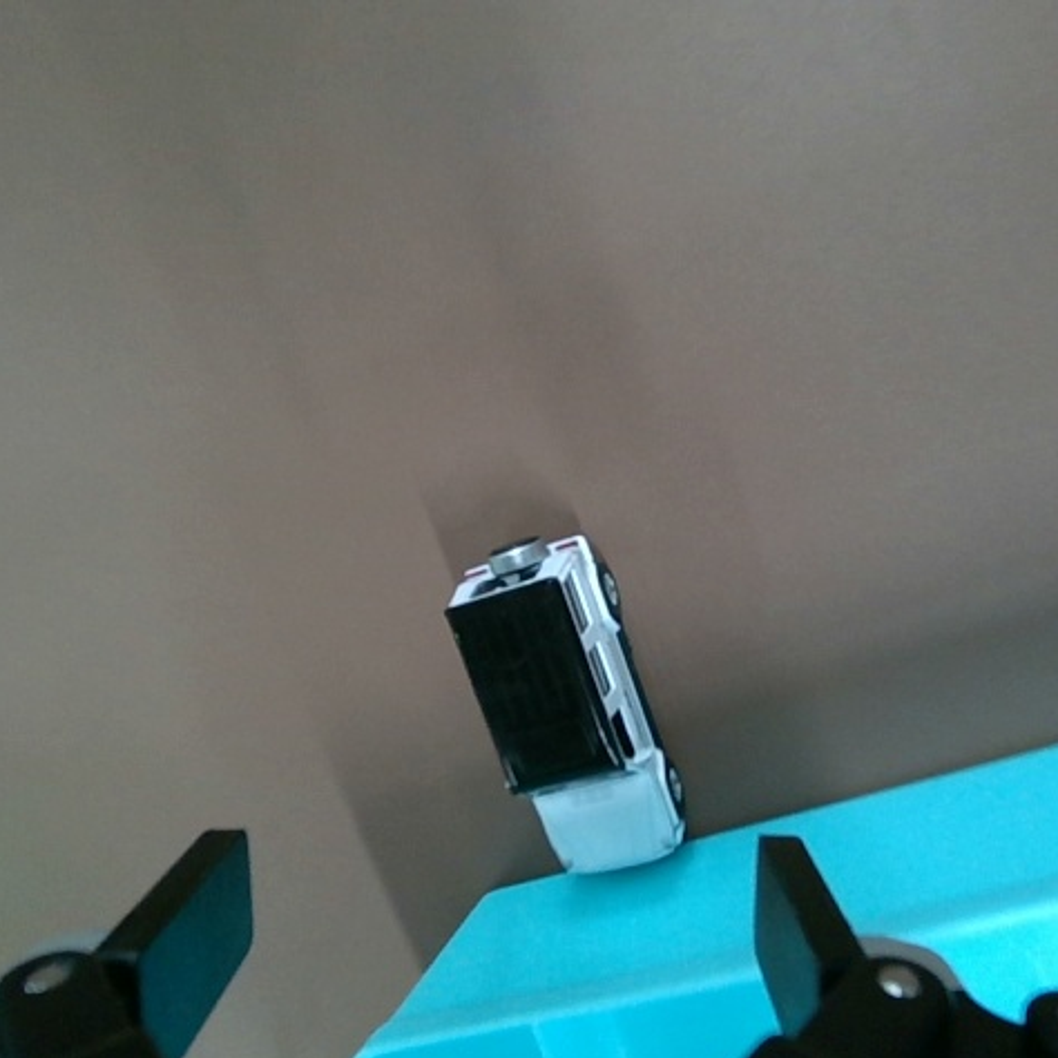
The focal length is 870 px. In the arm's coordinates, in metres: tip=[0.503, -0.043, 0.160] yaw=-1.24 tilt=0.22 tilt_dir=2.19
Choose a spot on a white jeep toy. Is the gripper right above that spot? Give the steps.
White jeep toy: pixel (568, 704)
Going straight down, the gripper lands at: (610, 656)
Offset right in the image ≈ -0.011 m
Offset up in the image ≈ -0.012 m
Image right, in the arm's axes = (cos(yaw), sin(yaw)) = (cos(-1.24), sin(-1.24)) = (0.325, -0.946)
Image up, in the arm's axes = (-sin(yaw), cos(yaw)) = (0.946, 0.325)
Move = offset right × image right + offset up × image up = -0.011 × (0.325, -0.946) + (-0.012) × (0.946, 0.325) = (-0.015, 0.007) m
Target = tip + move = (0.503, -0.043) + (-0.015, 0.007) = (0.488, -0.036) m
Length of the move = √((-0.015)² + 0.007²) = 0.017 m
Lined up (within 0.02 m)? 0.017 < 0.02, so yes
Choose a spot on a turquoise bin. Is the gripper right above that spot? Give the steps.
Turquoise bin: pixel (965, 867)
Going straight down, the gripper lands at: (610, 656)
Offset right in the image ≈ 0.104 m
Offset up in the image ≈ -0.044 m
Image right, in the arm's axes = (cos(yaw), sin(yaw)) = (cos(-1.24), sin(-1.24)) = (0.325, -0.946)
Image up, in the arm's axes = (-sin(yaw), cos(yaw)) = (0.946, 0.325)
Move = offset right × image right + offset up × image up = 0.104 × (0.325, -0.946) + (-0.044) × (0.946, 0.325) = (-0.008, -0.113) m
Target = tip + move = (0.503, -0.043) + (-0.008, -0.113) = (0.495, -0.156) m
Length of the move = √((-0.008)² + (-0.113)²) = 0.113 m
Lined up (within 0.02 m)? 0.113 ≥ 0.02, so no
